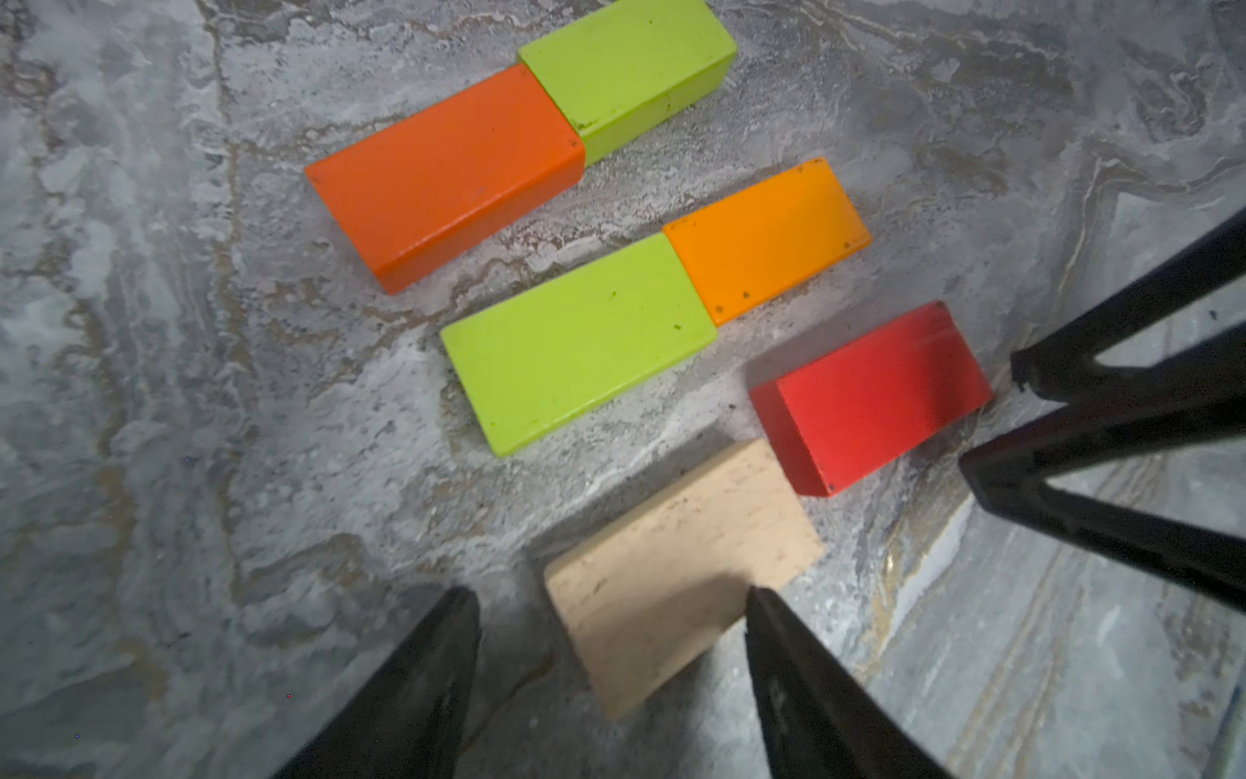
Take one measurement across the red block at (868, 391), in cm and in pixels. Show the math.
Real span ≈ 2.8 cm
Edges: (846, 345), (900, 455)
Span in the image = √((900 - 846)² + (455 - 345)²) = 123 px
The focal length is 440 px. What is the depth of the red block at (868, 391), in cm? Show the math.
Distance from the camera = focal length × real span / span in the image = 440 × 2.8 / 123 = 10.0 cm
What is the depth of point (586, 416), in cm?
10.7
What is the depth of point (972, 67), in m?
0.155
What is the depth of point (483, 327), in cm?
9.3
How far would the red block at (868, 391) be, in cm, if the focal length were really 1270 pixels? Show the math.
Distance from the camera = focal length × real span / span in the image = 1270 × 2.8 / 123 = 28.9 cm
